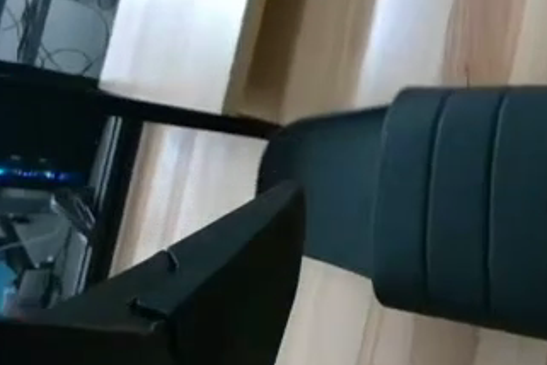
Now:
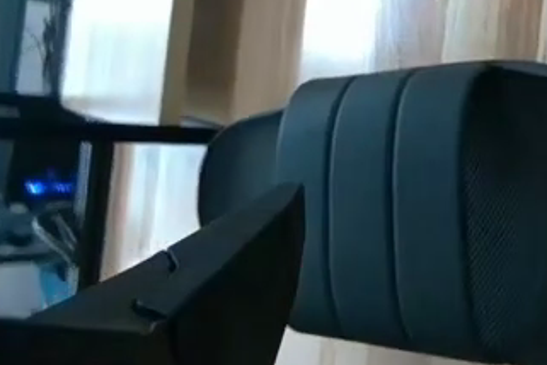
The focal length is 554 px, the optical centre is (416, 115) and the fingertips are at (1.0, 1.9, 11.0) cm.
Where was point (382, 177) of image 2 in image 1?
[481, 175]
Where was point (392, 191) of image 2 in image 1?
[489, 189]
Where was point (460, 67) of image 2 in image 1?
out of view
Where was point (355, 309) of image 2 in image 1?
[446, 288]
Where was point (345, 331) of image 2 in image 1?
[432, 308]
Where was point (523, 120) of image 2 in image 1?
out of view
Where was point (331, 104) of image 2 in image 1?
[433, 112]
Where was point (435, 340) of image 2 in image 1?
[516, 319]
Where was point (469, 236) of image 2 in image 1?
out of view
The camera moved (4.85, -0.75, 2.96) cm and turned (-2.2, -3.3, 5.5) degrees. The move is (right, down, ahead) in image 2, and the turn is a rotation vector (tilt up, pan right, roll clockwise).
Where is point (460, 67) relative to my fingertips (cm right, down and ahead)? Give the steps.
In image 1: out of view, so can't triangulate
Estimated depth ≈ 16.3 cm
Right of the camera = (x - centre x) × depth / focal length = (460 - 416) × 16.3 / 554 = 1.3 cm
Down from the camera = (y - centre y) × depth / focal length = (67 - 115) × 16.3 / 554 = -1.4 cm
Offset = (right, down, depth) - fingertips = (1.3, -1.4, 16.3) - (1.0, 1.9, 11.0) = (0.3, -3.3, 5.3) cm
Between the fingers? no
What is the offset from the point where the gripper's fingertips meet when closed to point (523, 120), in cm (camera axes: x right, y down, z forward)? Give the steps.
In image 1: out of view, so can't triangulate
Estimated depth ≈ 15.4 cm
Right of the camera = (x - centre x) × depth / focal length = (523 - 416) × 15.4 / 554 = 3.0 cm
Down from the camera = (y - centre y) × depth / focal length = (120 - 115) × 15.4 / 554 = 0.1 cm
Offset = (right, down, depth) - fingertips = (3.0, 0.1, 15.4) - (1.0, 1.9, 11.0) = (2.0, -1.8, 4.4) cm
Between the fingers? no
